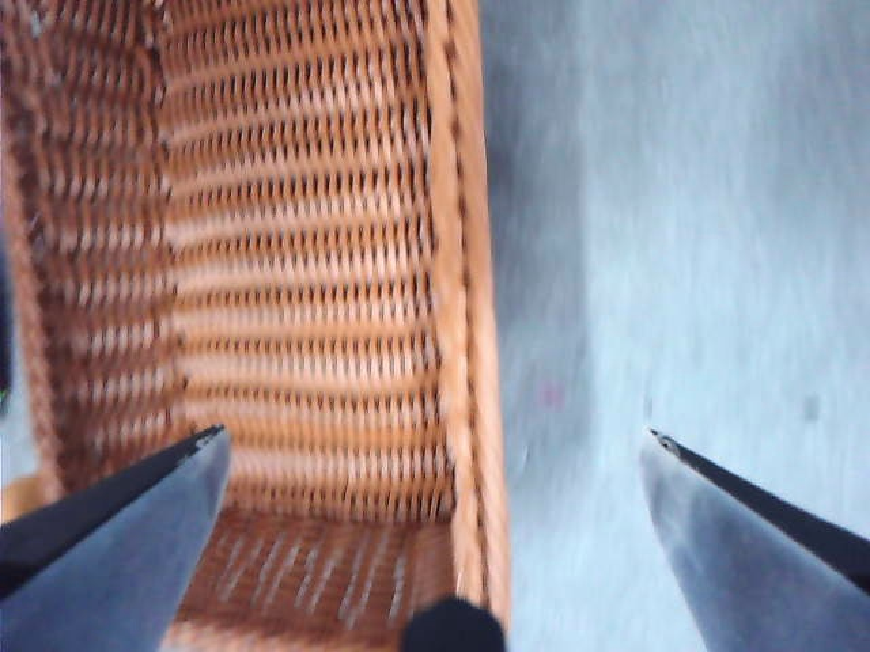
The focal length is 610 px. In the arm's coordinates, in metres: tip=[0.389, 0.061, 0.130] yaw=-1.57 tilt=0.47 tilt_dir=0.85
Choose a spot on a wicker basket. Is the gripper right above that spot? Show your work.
Wicker basket: at (246, 182)
Where the gripper would land: (547, 371)
Error right in the image ≈ -0.126 m
Error up in the image ≈ 0.075 m
Image right, in the arm's axes = (cos(yaw), sin(yaw)) = (cos(-1.57), sin(-1.57)) = (0.001, -1.000)
Image up, in the arm's axes = (-sin(yaw), cos(yaw)) = (1.000, 0.001)
Move = error right * image right + error up * image up = -0.126 * (0.001, -1.000) + 0.075 * (1.000, 0.001) = (0.075, 0.126) m
New position = tip + move = (0.389, 0.061) + (0.075, 0.126) = (0.464, 0.187) m
Distance to move = sqrt(0.075^2 + 0.126^2) = 0.147 m
Lined up (within 0.02 m)? 0.147 >= 0.02, so no
